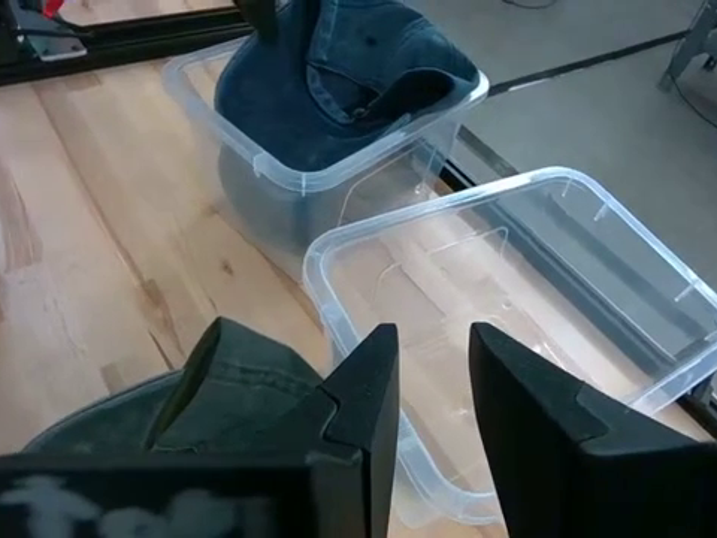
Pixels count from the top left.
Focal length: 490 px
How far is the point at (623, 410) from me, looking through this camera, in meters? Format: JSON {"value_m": 0.065}
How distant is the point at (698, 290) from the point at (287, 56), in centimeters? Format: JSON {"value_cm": 39.1}
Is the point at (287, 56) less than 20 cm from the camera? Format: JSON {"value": false}
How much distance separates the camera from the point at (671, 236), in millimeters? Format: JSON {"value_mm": 1868}
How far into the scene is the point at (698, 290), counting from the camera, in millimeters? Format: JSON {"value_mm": 317}
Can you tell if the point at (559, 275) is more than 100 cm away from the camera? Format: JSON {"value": false}
